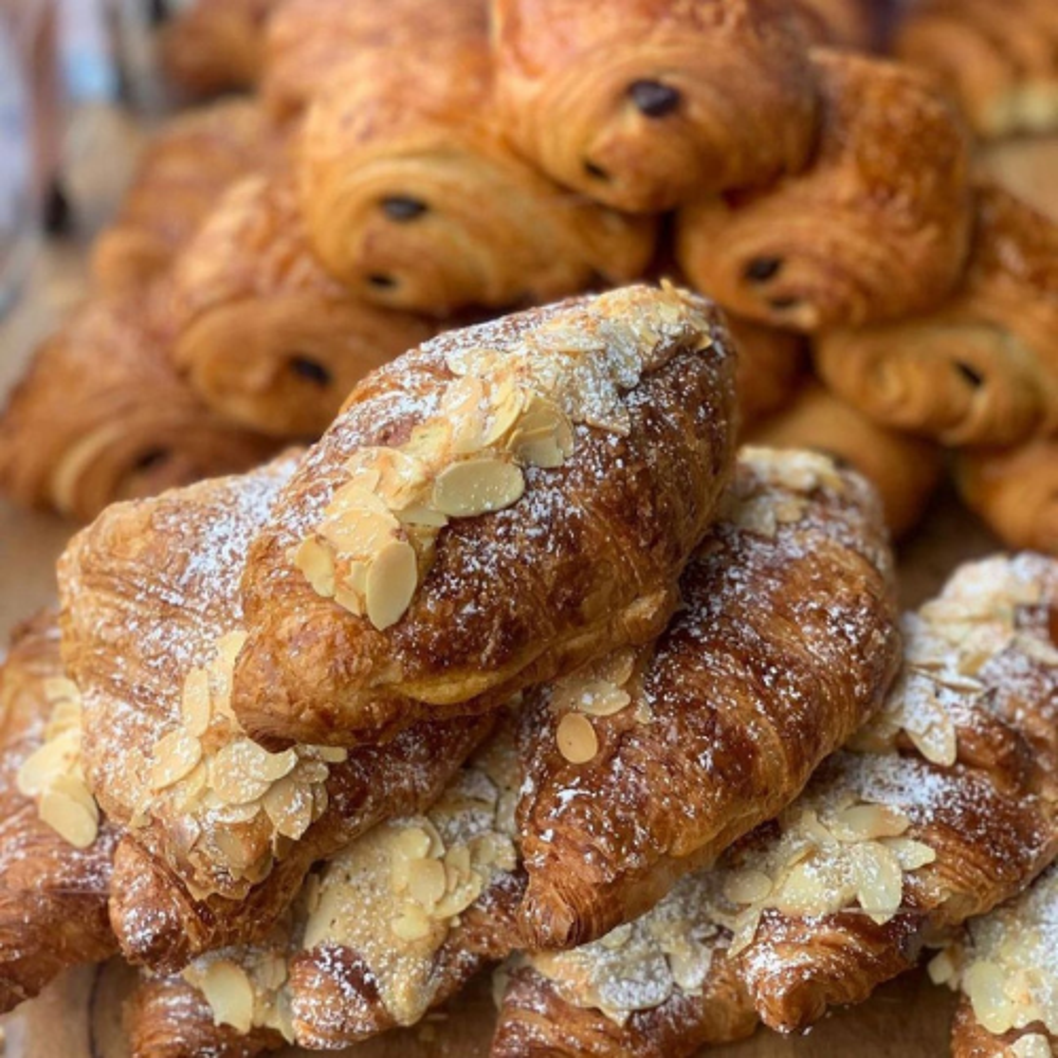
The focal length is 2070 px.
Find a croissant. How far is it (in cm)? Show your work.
Pixel: (191, 737)
Edges: (140, 504), (267, 927)
Size in pixels = √((267 − 140)² + (927 − 504)²) = 442 px
Physical size ≈ 10.0 cm
Distance from the camera = focal length × physical size / size in pixels = 2070 × 10.0 / 442 = 46.8 cm
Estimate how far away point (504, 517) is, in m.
0.429
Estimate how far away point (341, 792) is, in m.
0.464
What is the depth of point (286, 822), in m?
0.454
